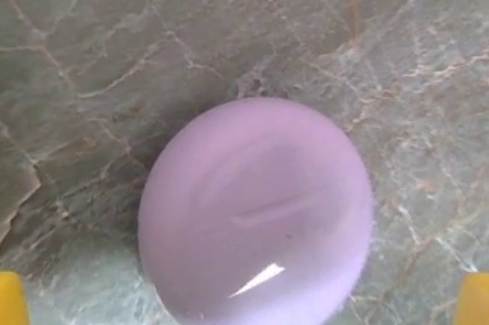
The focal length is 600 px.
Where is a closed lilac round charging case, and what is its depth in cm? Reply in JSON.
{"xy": [257, 220], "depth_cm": 10.9}
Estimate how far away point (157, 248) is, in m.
0.109
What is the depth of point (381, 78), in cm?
14.5
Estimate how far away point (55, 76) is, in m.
0.113
